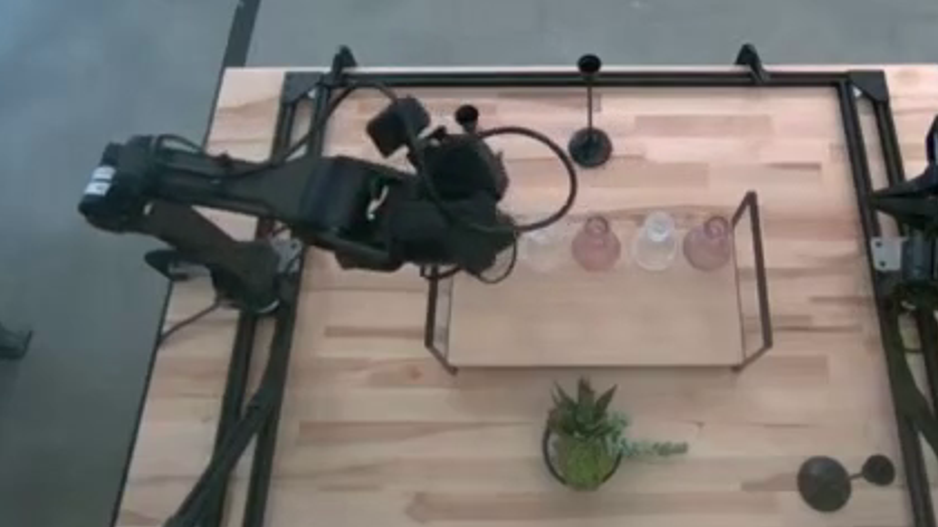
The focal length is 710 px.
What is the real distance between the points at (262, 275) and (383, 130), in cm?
33.1
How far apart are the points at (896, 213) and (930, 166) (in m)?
0.060
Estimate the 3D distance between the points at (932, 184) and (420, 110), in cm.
53.4
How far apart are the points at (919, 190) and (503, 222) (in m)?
0.443
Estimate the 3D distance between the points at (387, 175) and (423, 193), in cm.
5.7
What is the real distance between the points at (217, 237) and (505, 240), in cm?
36.3
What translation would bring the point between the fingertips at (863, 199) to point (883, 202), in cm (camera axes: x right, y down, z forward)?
1.6, 0.2, -1.5
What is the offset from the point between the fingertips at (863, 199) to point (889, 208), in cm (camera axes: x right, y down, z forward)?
2.2, 0.9, -1.7
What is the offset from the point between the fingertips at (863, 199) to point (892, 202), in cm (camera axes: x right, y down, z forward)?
2.4, 0.2, -1.8
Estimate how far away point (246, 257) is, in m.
0.893
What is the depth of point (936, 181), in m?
0.750
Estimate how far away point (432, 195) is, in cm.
67.9
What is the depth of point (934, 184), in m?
0.743
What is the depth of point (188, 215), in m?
0.775
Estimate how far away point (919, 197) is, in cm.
77.4
